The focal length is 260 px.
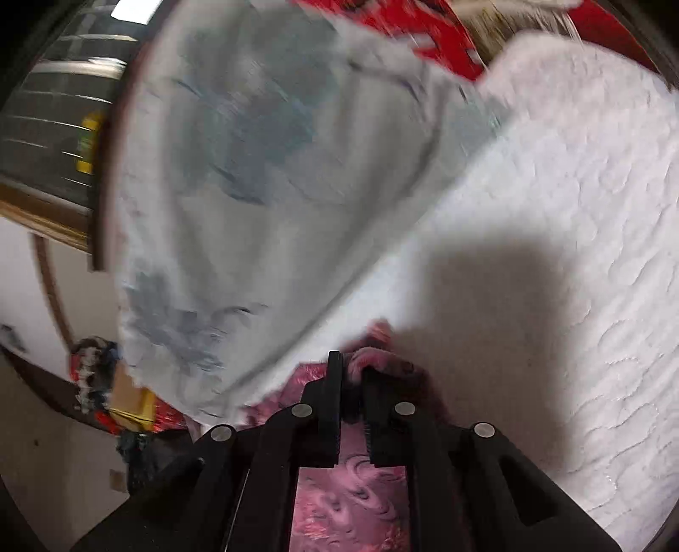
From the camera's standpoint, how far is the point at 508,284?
0.112 m

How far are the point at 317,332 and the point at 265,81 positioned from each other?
0.699 feet

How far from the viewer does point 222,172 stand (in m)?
0.149

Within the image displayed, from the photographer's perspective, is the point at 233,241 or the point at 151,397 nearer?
the point at 233,241

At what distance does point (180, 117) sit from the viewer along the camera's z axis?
0.423 feet

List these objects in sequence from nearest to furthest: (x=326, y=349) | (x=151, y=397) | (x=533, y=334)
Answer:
(x=533, y=334), (x=326, y=349), (x=151, y=397)

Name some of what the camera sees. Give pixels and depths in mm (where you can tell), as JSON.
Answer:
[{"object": "white quilted bed cover", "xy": [573, 255]}, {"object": "grey floral pillow", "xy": [255, 191], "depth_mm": 157}]

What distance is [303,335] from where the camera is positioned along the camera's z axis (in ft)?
0.810

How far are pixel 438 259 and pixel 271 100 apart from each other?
0.478 ft

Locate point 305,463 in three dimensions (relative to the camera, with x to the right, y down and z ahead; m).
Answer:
(-0.011, 0.051, 0.065)

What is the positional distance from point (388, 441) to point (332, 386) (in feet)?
0.108

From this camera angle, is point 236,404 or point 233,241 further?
point 236,404

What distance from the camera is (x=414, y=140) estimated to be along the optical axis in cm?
14.0

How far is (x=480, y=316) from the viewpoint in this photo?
122 millimetres

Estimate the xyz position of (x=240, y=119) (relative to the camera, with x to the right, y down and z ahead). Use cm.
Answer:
(-6.6, -11.0, 13.0)

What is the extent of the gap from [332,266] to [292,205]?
5.5cm

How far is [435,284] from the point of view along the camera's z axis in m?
0.152

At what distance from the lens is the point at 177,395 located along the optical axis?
0.330 meters
